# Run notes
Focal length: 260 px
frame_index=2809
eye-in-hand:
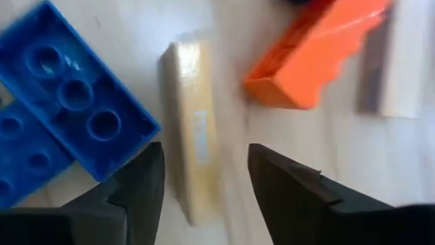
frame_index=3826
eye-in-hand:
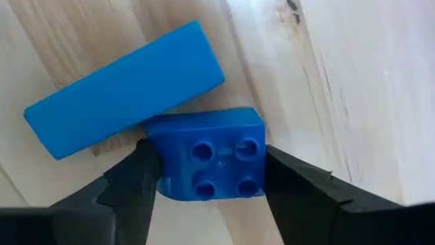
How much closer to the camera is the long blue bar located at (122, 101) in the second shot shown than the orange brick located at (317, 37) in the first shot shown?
2.0cm

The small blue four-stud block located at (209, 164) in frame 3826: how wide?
3.7cm

